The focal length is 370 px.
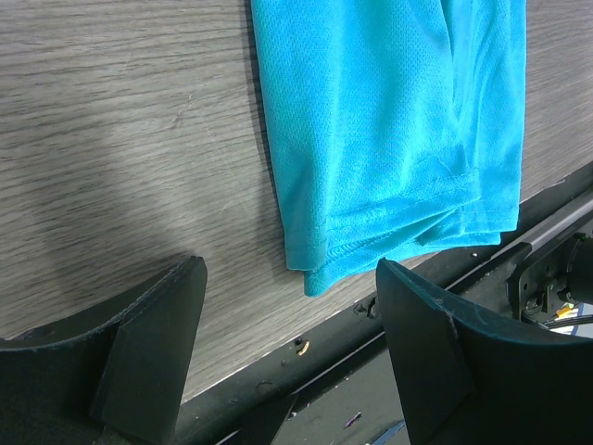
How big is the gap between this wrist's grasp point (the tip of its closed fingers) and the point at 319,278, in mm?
32

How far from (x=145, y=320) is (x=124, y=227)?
0.056m

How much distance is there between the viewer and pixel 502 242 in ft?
1.065

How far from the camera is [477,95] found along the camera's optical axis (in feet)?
0.760

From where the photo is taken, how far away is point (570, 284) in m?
0.338

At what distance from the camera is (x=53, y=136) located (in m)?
0.119

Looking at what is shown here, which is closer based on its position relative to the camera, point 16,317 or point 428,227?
point 16,317

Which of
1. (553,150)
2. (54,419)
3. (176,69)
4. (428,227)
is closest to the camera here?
(54,419)

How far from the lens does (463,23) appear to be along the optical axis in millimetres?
206

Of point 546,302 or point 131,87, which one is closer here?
point 131,87

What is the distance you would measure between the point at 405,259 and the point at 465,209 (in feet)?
0.159

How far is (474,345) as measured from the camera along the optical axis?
70 mm

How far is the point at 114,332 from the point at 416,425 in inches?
3.35

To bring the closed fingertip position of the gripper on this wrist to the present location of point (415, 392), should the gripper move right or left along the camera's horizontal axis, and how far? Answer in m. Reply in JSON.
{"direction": "right", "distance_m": 0.037}

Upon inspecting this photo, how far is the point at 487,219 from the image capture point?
0.250 metres

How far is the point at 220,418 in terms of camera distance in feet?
0.627

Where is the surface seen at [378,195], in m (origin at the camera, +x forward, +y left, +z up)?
(0.193, -0.043, 0.016)

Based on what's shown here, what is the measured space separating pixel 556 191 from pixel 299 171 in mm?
341

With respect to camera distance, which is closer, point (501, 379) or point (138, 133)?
point (501, 379)

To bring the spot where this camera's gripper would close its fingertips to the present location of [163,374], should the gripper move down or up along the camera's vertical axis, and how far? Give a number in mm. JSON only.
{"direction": "down", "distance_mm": 25}

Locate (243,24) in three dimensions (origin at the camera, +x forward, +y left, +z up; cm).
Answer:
(15.0, 2.3, 8.3)

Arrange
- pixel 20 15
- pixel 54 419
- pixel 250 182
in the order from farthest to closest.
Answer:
pixel 250 182, pixel 20 15, pixel 54 419

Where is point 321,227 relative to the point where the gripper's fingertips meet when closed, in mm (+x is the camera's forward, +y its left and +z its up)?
(18, -15, 17)

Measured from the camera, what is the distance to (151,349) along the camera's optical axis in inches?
3.78

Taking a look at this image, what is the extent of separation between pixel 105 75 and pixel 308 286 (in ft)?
0.398

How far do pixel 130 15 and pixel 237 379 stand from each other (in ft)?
0.566

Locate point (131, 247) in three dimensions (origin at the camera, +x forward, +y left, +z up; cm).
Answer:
(13.8, 6.3, -0.9)
